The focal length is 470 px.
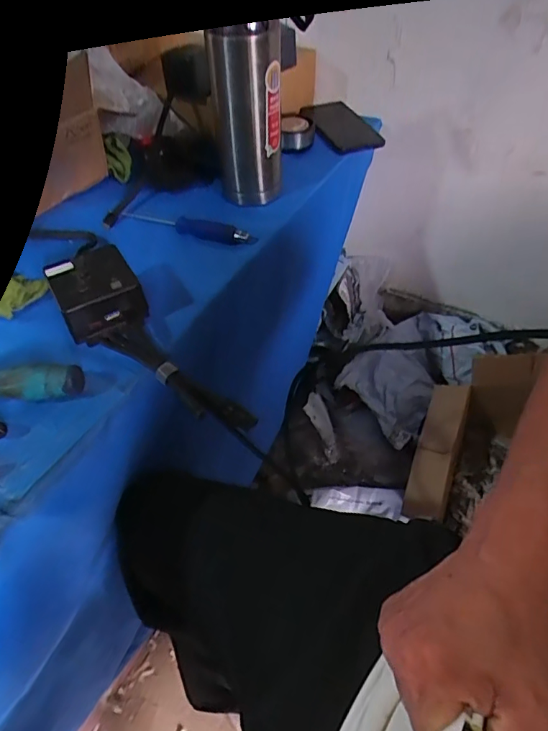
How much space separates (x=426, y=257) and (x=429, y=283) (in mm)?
60

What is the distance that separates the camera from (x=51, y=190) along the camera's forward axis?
60.0cm

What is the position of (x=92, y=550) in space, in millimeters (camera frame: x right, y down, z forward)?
(-176, 179, 459)

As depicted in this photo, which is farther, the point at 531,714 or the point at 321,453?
the point at 321,453

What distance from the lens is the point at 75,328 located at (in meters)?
0.424

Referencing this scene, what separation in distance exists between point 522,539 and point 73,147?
0.620 metres

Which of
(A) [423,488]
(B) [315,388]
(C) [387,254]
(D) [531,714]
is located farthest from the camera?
(B) [315,388]

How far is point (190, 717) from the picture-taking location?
0.758 metres

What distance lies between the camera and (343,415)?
1.016m

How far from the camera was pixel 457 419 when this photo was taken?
828mm

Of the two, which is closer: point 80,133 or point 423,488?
point 80,133

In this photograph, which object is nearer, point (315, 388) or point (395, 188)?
point (395, 188)

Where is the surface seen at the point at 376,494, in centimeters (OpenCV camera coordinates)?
(21.1, 26.6, 97.5)

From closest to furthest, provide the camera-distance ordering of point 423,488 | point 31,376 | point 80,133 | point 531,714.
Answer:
point 531,714
point 31,376
point 80,133
point 423,488

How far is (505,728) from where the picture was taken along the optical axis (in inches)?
8.21

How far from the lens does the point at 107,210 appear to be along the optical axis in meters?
0.597

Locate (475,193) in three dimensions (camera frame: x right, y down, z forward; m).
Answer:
(0.331, -0.283, 0.779)

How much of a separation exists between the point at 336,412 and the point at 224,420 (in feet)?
2.121

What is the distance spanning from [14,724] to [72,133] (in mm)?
650

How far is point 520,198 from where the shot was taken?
2.484 feet

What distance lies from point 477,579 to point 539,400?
0.112 meters

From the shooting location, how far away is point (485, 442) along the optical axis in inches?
38.67

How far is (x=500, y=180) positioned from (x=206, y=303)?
1.783ft
